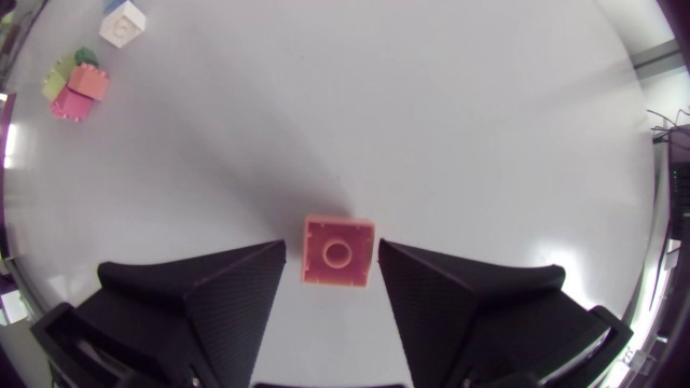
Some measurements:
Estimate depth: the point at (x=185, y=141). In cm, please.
13 cm from the camera.
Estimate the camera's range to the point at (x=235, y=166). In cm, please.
Approximately 13 cm.
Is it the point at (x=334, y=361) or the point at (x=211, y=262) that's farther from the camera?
That would be the point at (x=334, y=361).
